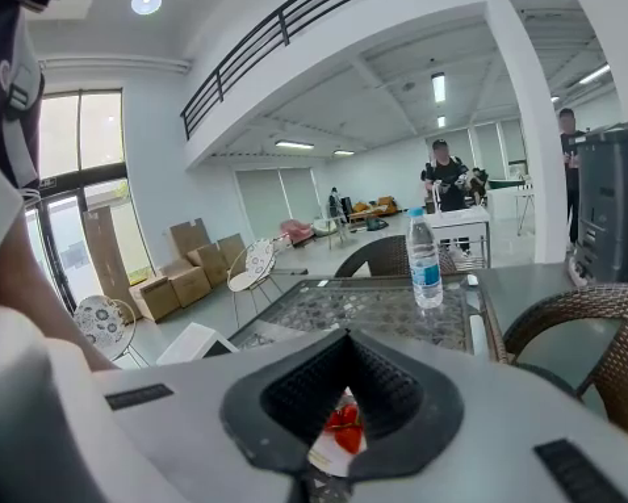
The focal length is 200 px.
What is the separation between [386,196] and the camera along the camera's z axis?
5.901 meters

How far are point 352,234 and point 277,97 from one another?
3.778m

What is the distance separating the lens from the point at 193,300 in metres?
2.770

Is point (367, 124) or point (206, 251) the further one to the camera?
point (367, 124)

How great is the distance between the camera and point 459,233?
133.7cm

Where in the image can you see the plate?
(325, 453)

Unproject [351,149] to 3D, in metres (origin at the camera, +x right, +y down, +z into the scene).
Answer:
(1.021, -2.989, 5.245)

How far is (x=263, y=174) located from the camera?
16.118ft

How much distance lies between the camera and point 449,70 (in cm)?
173.4

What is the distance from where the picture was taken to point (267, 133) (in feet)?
10.979

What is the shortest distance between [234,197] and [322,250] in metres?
2.283

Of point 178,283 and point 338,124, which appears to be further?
point 338,124

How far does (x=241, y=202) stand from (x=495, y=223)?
208.43 inches

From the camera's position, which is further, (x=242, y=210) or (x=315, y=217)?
(x=315, y=217)

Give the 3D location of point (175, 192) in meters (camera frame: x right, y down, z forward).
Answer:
(-2.614, -1.022, 3.348)

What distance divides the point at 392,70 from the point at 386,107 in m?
1.129

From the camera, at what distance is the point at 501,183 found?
341.7 cm

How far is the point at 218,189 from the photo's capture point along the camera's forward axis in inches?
157.00
